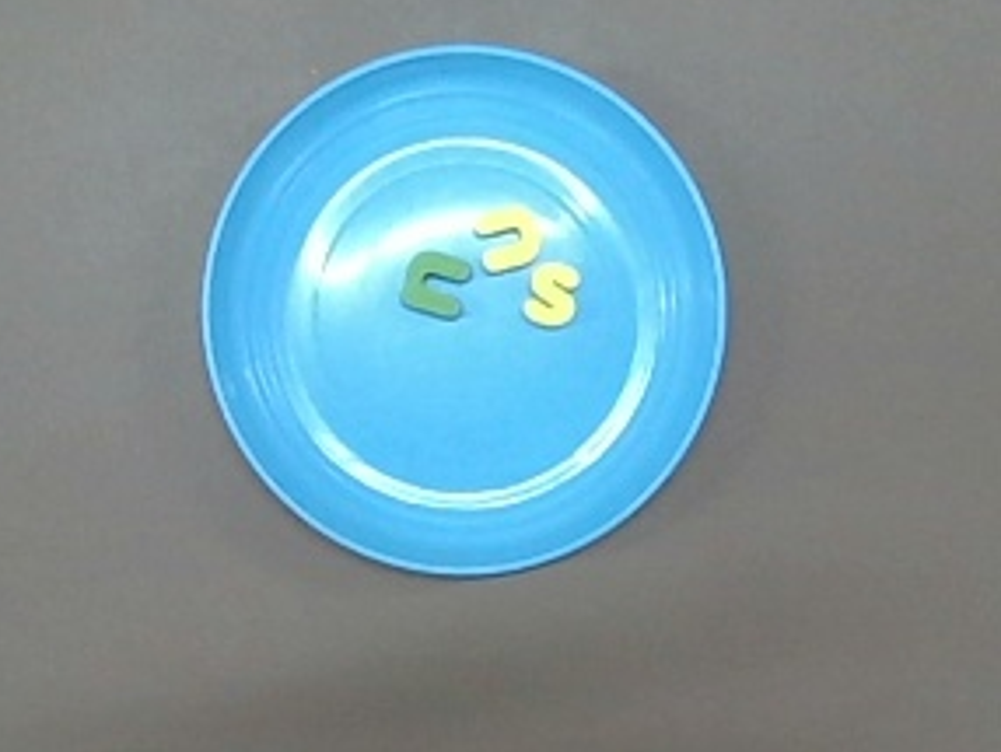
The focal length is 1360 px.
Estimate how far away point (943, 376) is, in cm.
54.3
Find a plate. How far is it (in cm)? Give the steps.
Pixel: (379, 459)
Endpoints: (463, 47), (463, 575)
Apparent size = 575 - 47 = 528 px
True size ≈ 19.8 cm
Depth = focal length × true size / apparent size = 1360 × 19.8 / 528 = 51.0 cm
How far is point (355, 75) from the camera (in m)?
0.496
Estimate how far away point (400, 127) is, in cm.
51.5
